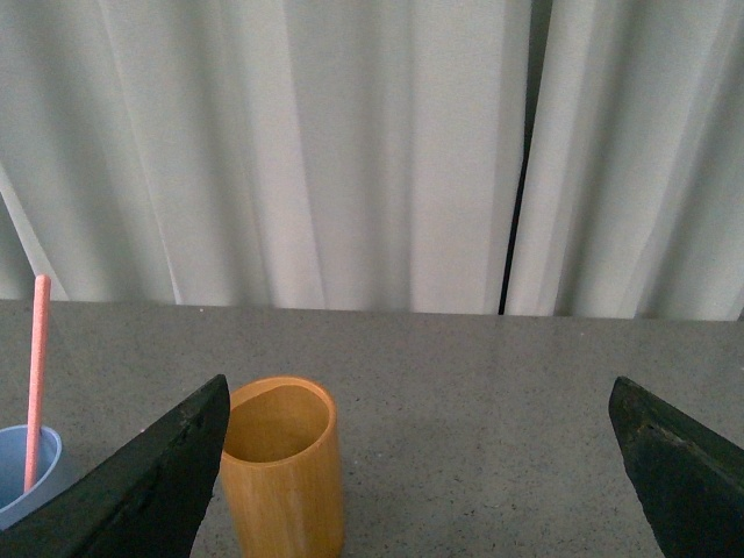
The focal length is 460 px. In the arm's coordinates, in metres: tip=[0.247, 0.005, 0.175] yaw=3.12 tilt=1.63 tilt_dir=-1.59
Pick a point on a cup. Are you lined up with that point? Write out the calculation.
Cup: pixel (54, 467)
Spot straight below the gripper: below the image
Error right in the image: about -0.221 m
Error up in the image: about 0.131 m
Image right, in the arm's axes = (cos(yaw), sin(yaw)) = (cos(3.12), sin(3.12)) = (-1.000, 0.022)
Image up, in the arm's axes = (-sin(yaw), cos(yaw)) = (-0.022, -1.000)
Move = error right * image right + error up * image up = -0.221 * (-1.000, 0.022) + 0.131 * (-0.022, -1.000) = (0.218, -0.136) m
Goal = tip + move = (0.247, 0.005) + (0.218, -0.136) = (0.465, -0.131) m
Distance to move = sqrt(0.218^2 + (-0.136)^2) = 0.257 m
Lined up (within 0.02 m)? 0.257 >= 0.02, so no
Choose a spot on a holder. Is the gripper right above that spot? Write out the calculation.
Holder: pixel (281, 471)
Spot straight below the gripper: below the image
Error right in the image: about -0.064 m
Error up in the image: about 0.104 m
Image right, in the arm's axes = (cos(yaw), sin(yaw)) = (cos(3.12), sin(3.12)) = (-1.000, 0.022)
Image up, in the arm's axes = (-sin(yaw), cos(yaw)) = (-0.022, -1.000)
Move = error right * image right + error up * image up = -0.064 * (-1.000, 0.022) + 0.104 * (-0.022, -1.000) = (0.062, -0.105) m
Goal = tip + move = (0.247, 0.005) + (0.062, -0.105) = (0.309, -0.100) m
Distance to move = sqrt(0.062^2 + (-0.105)^2) = 0.122 m
Lined up (within 0.02 m)? 0.122 >= 0.02, so no
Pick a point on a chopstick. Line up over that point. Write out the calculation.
Chopstick: pixel (37, 372)
Spot straight below the gripper: below the image
Error right in the image: about -0.240 m
Error up in the image: about 0.170 m
Image right, in the arm's axes = (cos(yaw), sin(yaw)) = (cos(3.12), sin(3.12)) = (-1.000, 0.022)
Image up, in the arm's axes = (-sin(yaw), cos(yaw)) = (-0.022, -1.000)
Move = error right * image right + error up * image up = -0.240 * (-1.000, 0.022) + 0.170 * (-0.022, -1.000) = (0.236, -0.175) m
Goal = tip + move = (0.247, 0.005) + (0.236, -0.175) = (0.483, -0.170) m
Distance to move = sqrt(0.236^2 + (-0.175)^2) = 0.294 m
Lined up before moving (within 0.02 m)? 0.294 >= 0.02, so no
